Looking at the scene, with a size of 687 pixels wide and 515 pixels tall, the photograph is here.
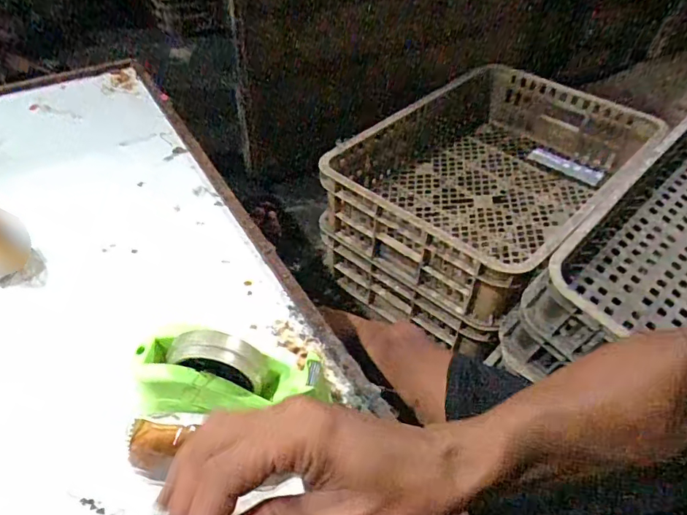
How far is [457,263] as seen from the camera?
0.749 meters

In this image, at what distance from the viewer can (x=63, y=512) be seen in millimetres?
429

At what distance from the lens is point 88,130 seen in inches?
36.67

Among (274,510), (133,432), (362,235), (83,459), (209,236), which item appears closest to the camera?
(274,510)

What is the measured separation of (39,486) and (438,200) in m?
0.824

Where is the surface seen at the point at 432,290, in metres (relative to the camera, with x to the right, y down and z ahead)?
(0.148, 0.058, 0.825)

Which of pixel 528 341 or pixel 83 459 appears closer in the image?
pixel 83 459

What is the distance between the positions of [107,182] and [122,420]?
0.464m

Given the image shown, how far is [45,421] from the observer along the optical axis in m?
0.497

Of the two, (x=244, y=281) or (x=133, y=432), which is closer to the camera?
(x=133, y=432)

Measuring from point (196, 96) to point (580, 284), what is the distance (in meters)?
0.845

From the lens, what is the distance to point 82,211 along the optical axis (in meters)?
0.762

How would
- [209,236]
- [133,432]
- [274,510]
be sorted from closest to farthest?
[274,510], [133,432], [209,236]

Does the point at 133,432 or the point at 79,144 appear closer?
the point at 133,432

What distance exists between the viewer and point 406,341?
25.11 inches

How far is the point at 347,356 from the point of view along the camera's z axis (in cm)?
55.7

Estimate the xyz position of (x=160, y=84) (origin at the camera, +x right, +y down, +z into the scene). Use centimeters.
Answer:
(-40.8, -38.0, 110.8)

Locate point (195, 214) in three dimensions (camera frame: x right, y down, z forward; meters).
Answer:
(-0.230, -0.064, 0.756)

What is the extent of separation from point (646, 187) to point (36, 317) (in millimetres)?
886

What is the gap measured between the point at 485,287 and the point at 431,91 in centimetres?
48.8

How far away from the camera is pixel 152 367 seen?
438mm

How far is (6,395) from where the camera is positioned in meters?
0.518
